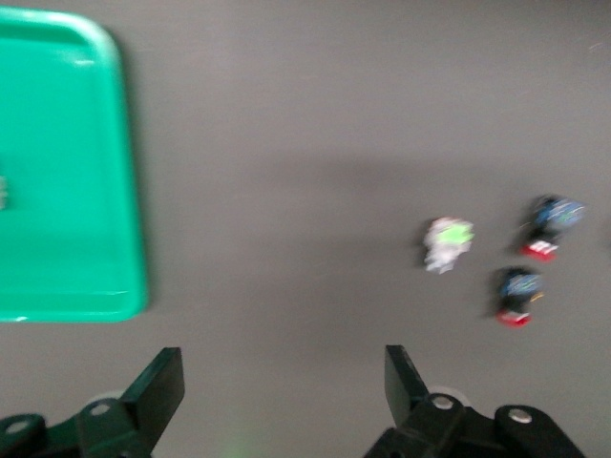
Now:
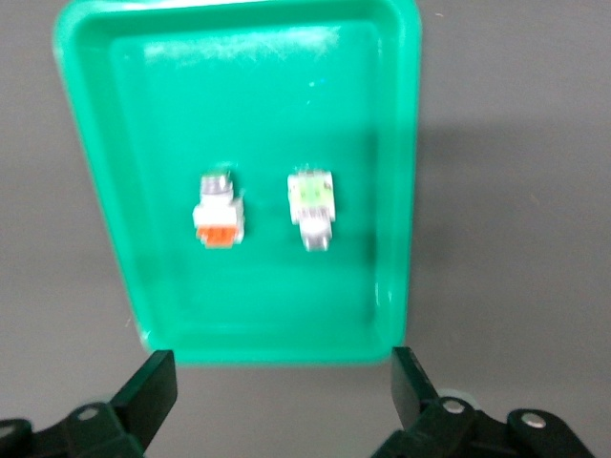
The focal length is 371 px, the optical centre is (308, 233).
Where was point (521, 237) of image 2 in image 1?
[229, 226]
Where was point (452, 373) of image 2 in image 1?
[197, 338]
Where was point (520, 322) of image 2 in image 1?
[243, 296]
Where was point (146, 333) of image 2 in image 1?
out of view
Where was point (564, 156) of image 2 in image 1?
[249, 165]
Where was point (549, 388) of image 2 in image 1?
[276, 353]
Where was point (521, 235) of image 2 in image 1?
[229, 224]
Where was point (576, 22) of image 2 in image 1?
[236, 70]
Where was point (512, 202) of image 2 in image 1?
[217, 198]
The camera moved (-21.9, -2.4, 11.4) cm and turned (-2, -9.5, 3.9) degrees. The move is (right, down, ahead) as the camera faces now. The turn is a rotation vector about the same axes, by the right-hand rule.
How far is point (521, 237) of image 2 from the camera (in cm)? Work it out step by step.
Same point in image 1: (229, 226)
Lens distortion: small
Corrected for the turn = (229, 226) rotated by (2, 9.5, -3.9) degrees = (291, 217)
Parallax in x = 291 − 521 = -230 px
Pixels from centre = 291 − 308 = -17 px
Depth = (focal length × move right − pixels from centre × move ahead) ÷ parallax = (371 × (-21.9) − (-17) × 11.4) ÷ (-230) = (-8124.9 − (-193.8)) ÷ (-230) = -7931.1 ÷ (-230) = 34.5 cm
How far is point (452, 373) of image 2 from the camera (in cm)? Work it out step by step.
Same point in image 1: (197, 338)
Lens distortion: small
Corrected for the turn = (197, 338) rotated by (2, 9.5, -3.9) degrees = (269, 326)
Parallax in x = 269 − 452 = -183 px
Pixels from centre = 269 − 308 = -39 px
Depth = (focal length × move right − pixels from centre × move ahead) ÷ parallax = (371 × (-21.9) − (-39) × 11.4) ÷ (-183) = (-8124.9 − (-444.6)) ÷ (-183) = -7680.3 ÷ (-183) = 42.0 cm
